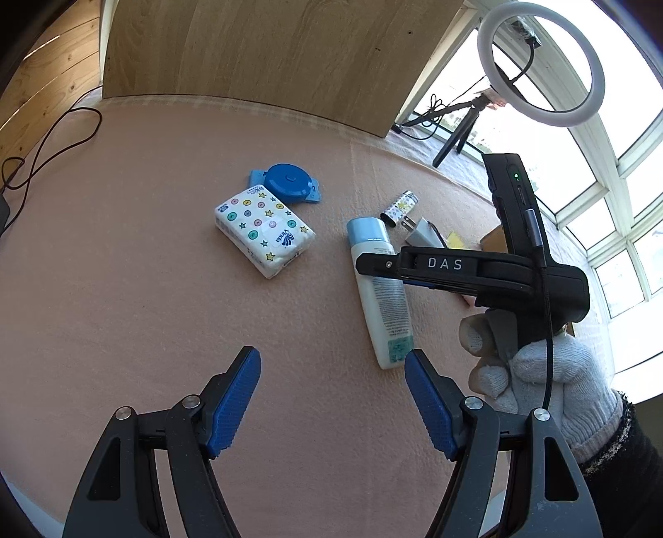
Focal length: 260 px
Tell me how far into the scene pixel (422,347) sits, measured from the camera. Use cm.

23.8 centimetres

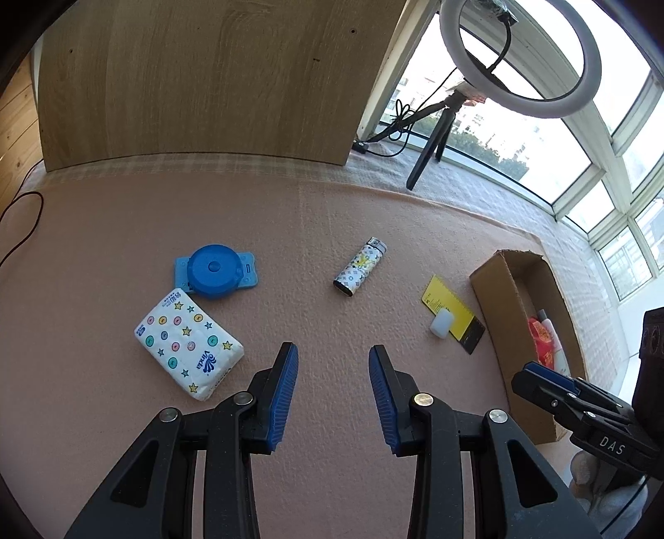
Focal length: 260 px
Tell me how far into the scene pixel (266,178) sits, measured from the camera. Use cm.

29.7 centimetres

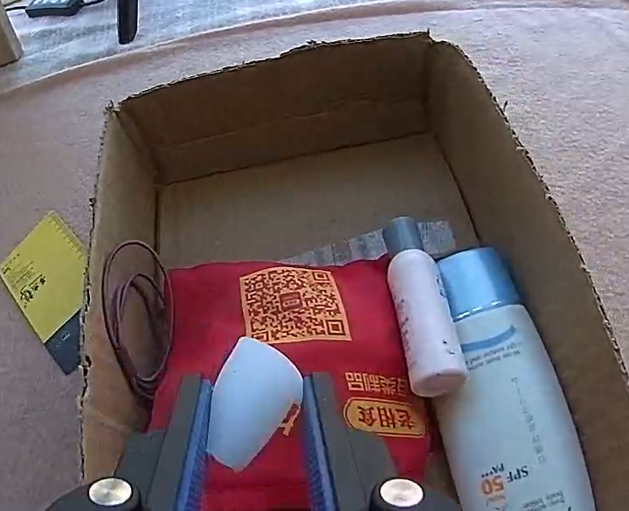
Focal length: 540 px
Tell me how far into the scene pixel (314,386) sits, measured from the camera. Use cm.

11.2 centimetres

